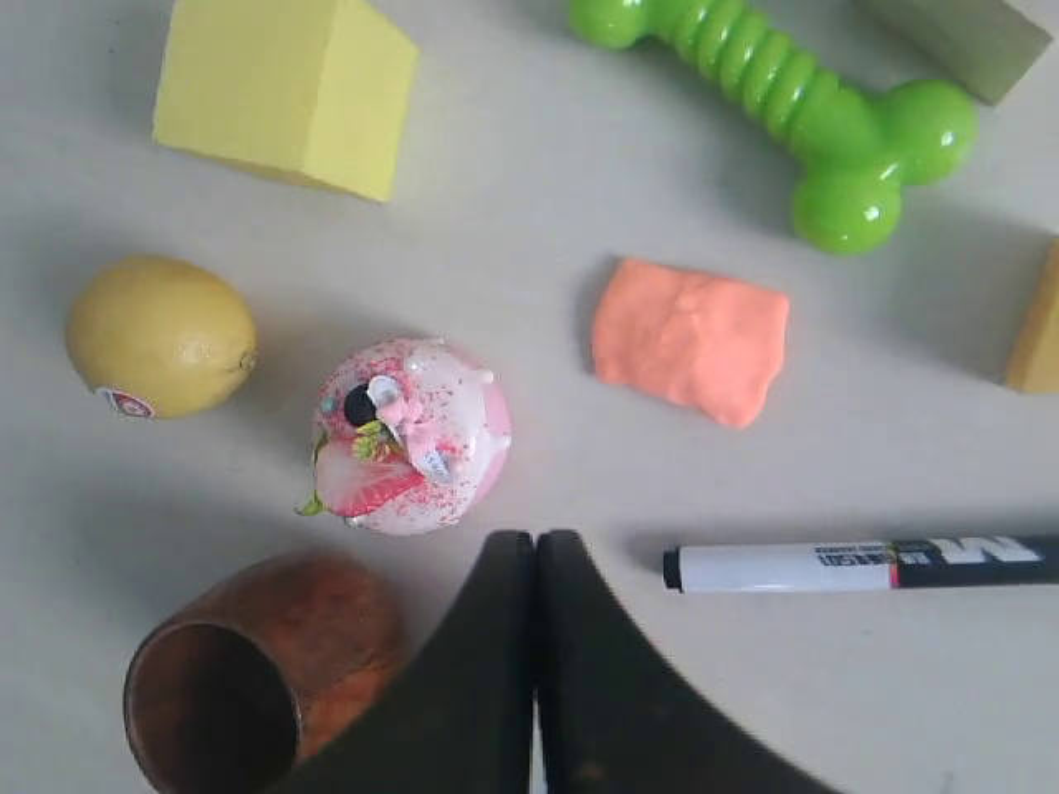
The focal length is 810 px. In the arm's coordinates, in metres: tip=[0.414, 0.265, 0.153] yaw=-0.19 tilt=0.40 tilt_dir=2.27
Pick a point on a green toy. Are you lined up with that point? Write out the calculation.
Green toy: at (862, 144)
Going straight down, the gripper lands at: (677, 411)
Gap right in the picture ≈ 0.053 m
Gap up in the picture ≈ 0.086 m
Picture right, in the arm's axes = (cos(yaw), sin(yaw)) = (cos(-0.19), sin(-0.19)) = (0.982, -0.189)
Picture up, in the arm's axes = (-sin(yaw), cos(yaw)) = (0.189, 0.982)
Move = gap right × picture right + gap up × picture up = 0.053 × (0.982, -0.189) + 0.086 × (0.189, 0.982) = (0.068, 0.074) m
Target = tip + move = (0.414, 0.265) + (0.068, 0.074) = (0.482, 0.339) m
Length of the move = √(0.068² + 0.074²) = 0.100 m
Lined up (within 0.02 m)? 0.100 ≥ 0.02, so no
